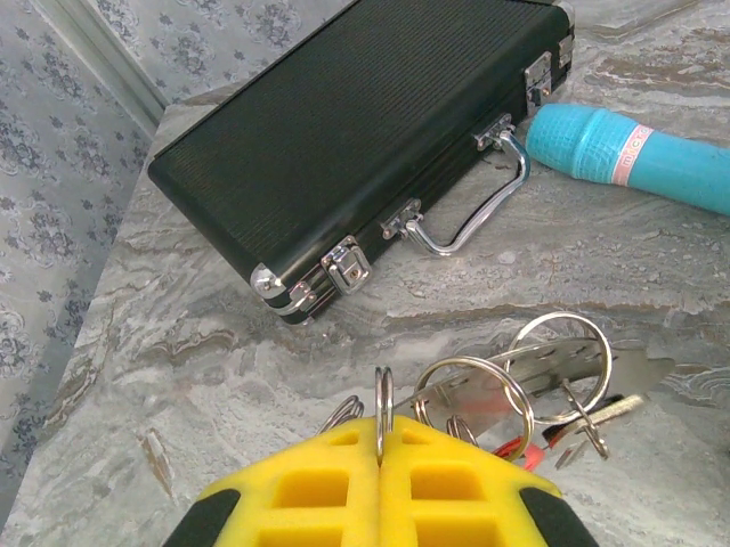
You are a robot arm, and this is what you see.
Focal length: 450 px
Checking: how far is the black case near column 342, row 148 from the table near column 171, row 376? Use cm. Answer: roughly 20.4 centimeters
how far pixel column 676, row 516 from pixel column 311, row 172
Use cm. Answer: roughly 26.6 centimeters
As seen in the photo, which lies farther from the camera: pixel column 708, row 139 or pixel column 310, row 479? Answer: pixel column 708, row 139
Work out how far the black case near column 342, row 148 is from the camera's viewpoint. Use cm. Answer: roughly 30.1 centimeters
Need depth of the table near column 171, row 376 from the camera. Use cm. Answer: roughly 32.3 centimeters
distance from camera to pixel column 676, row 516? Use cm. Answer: roughly 19.3 centimeters
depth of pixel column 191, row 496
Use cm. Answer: roughly 26.8 centimeters
